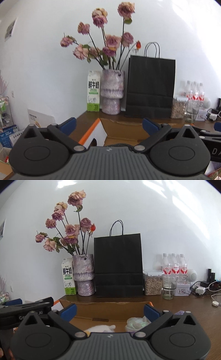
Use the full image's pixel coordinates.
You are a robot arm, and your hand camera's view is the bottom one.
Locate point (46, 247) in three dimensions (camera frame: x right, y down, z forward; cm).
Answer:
(-33.4, -16.8, 44.3)

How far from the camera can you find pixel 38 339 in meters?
0.040

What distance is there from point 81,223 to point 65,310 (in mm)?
463

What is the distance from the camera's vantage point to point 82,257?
53.4 cm

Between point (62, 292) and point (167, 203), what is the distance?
1034 millimetres

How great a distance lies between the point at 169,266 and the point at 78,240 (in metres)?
0.539

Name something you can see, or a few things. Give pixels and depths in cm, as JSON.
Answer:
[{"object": "wooden table", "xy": [186, 309], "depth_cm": 33.0}, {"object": "vase", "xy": [84, 275], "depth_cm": 55.7}, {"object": "open box", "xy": [110, 309], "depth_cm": 32.5}, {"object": "crumpled pale packet", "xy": [136, 324], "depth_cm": 22.1}]

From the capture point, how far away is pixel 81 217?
1.952 ft

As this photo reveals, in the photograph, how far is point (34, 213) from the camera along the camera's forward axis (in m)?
0.640

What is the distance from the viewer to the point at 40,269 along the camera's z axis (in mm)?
749

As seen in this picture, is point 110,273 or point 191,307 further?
point 110,273

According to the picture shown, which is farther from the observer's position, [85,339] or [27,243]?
[27,243]

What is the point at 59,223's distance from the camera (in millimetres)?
629

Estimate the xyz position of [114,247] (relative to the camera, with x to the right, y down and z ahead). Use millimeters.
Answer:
(18, -170, 514)

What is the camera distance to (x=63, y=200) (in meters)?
0.578

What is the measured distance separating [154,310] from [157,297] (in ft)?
1.428

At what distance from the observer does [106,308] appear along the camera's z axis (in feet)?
1.073

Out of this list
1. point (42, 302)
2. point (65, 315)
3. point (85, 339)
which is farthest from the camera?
point (42, 302)
